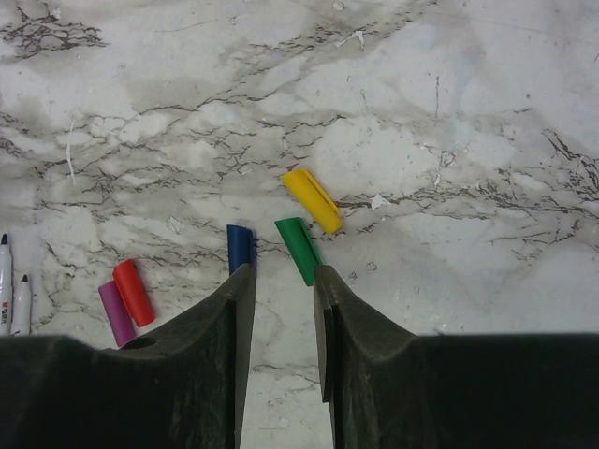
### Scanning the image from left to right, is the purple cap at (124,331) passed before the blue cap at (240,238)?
yes

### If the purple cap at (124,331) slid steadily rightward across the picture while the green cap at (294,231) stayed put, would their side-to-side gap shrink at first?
yes

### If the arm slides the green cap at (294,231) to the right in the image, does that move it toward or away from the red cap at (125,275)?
away from

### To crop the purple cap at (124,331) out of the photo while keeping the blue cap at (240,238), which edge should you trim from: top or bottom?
bottom

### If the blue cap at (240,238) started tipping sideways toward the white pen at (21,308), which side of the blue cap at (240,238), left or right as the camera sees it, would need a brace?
left

